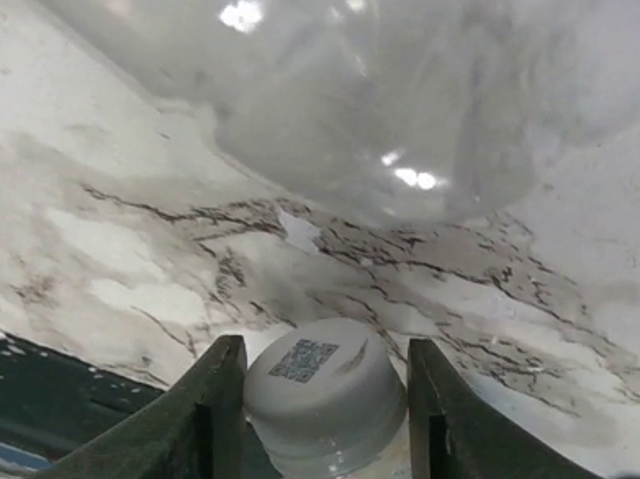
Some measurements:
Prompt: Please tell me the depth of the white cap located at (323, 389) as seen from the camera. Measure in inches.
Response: approx. 5.2in

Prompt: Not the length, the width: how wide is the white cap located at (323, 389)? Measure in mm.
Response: approx. 29mm

